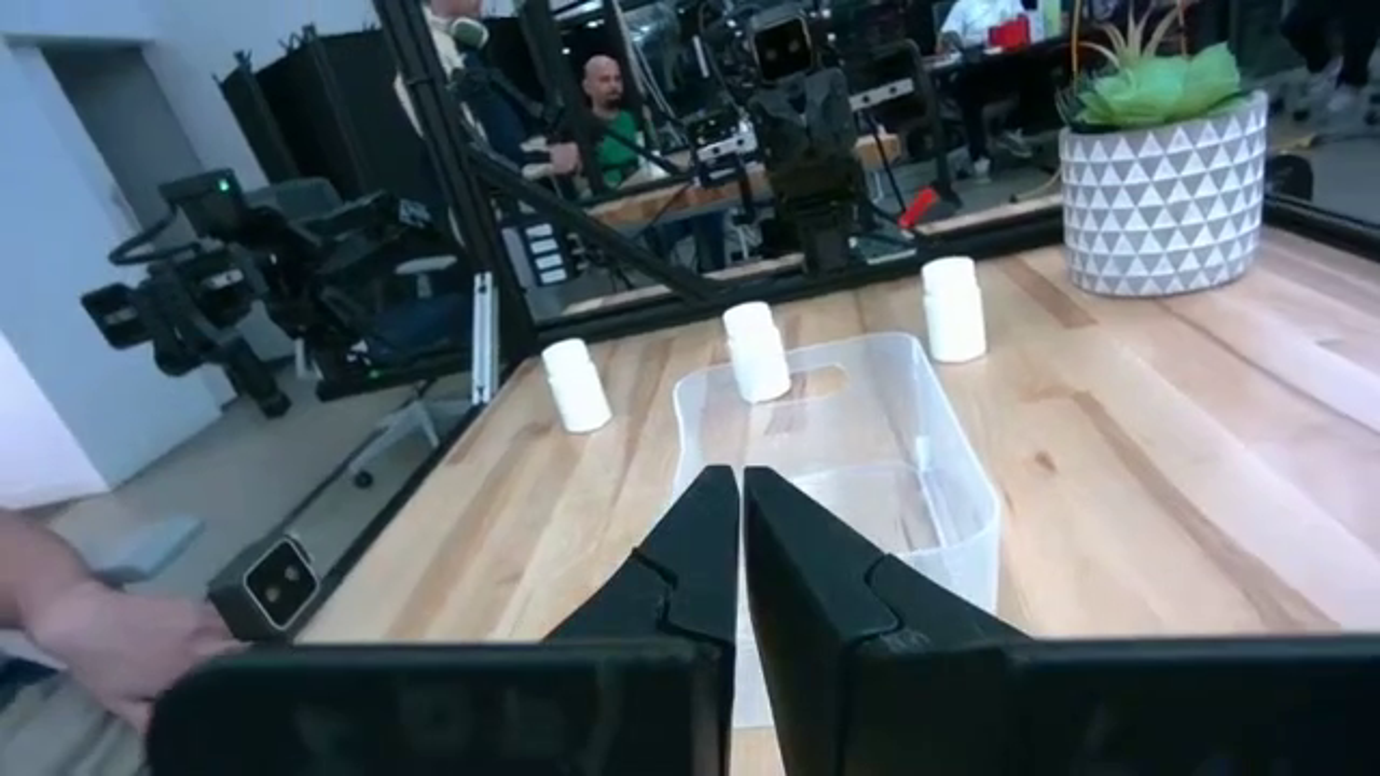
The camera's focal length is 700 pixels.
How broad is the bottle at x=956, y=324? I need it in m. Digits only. 0.040
